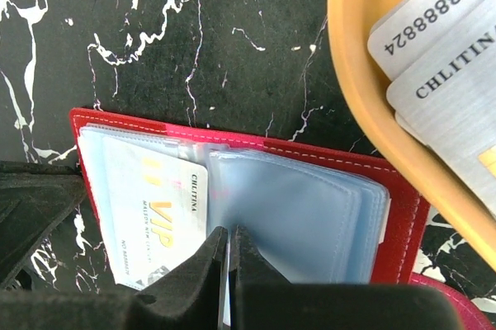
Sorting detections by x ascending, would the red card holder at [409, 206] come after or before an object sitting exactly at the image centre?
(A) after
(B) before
A

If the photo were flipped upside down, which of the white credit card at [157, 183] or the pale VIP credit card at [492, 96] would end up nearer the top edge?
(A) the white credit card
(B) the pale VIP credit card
A

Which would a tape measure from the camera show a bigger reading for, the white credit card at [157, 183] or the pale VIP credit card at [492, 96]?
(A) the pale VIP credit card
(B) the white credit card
B

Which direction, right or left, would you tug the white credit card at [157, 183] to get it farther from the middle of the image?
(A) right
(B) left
B

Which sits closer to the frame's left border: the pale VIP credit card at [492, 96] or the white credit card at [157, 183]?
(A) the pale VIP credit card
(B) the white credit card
B

